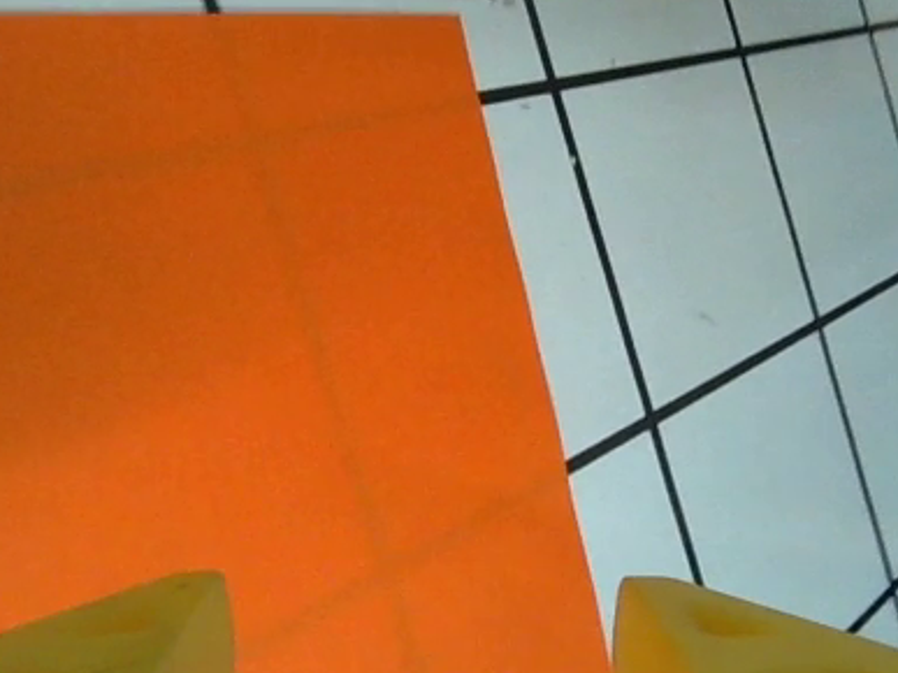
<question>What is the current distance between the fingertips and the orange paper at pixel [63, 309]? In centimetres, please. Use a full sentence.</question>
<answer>The distance from the fingertips to the orange paper is 10.6 centimetres.</answer>
